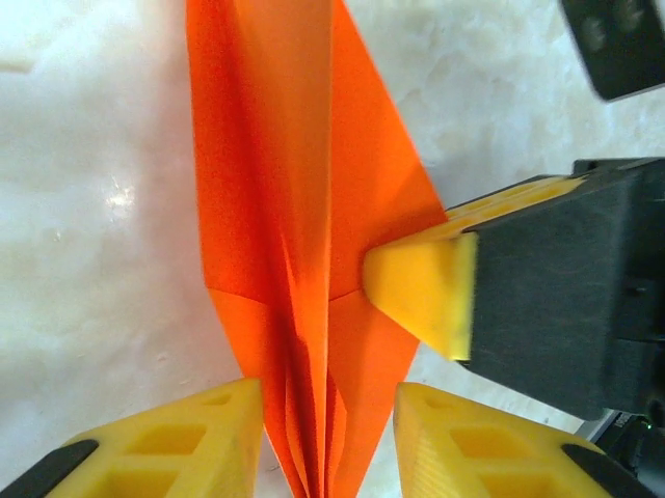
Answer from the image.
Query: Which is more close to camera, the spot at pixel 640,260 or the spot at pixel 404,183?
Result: spot at pixel 640,260
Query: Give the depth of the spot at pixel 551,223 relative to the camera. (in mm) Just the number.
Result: 92
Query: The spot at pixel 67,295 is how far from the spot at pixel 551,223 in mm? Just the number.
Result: 121
